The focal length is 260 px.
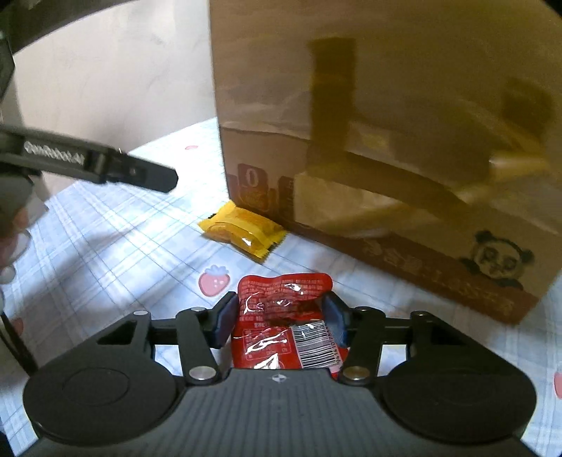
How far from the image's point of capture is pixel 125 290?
0.185m

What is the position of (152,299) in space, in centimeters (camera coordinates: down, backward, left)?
(4.9, -18.0, 9.6)

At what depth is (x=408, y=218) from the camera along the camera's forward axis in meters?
0.159

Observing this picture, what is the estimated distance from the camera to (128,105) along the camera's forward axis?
83.6 cm

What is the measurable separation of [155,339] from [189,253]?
14.4cm

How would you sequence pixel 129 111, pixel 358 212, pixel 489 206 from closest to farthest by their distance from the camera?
pixel 489 206
pixel 358 212
pixel 129 111

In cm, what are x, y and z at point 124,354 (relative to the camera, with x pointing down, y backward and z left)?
(3.3, -5.7, 4.2)

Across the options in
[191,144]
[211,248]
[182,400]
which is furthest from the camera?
[191,144]

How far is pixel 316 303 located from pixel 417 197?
8.9cm

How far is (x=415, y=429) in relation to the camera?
0.116 feet

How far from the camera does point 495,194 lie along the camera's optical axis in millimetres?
111

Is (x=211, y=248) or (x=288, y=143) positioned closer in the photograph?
(x=288, y=143)

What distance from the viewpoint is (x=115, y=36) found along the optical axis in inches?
25.55

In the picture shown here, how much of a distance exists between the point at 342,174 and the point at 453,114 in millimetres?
85

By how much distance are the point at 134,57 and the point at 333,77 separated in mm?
1034

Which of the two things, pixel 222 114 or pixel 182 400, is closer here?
pixel 182 400

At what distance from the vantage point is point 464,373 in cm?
4.8

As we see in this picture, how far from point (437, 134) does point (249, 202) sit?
17.5 cm

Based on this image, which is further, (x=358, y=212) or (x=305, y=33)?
(x=358, y=212)

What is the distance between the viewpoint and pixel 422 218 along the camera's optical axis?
15.2 centimetres

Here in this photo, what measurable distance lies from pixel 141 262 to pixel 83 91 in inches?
40.12

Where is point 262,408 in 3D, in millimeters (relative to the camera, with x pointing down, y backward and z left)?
(36, -46, 4)

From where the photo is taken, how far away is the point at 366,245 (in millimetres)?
193
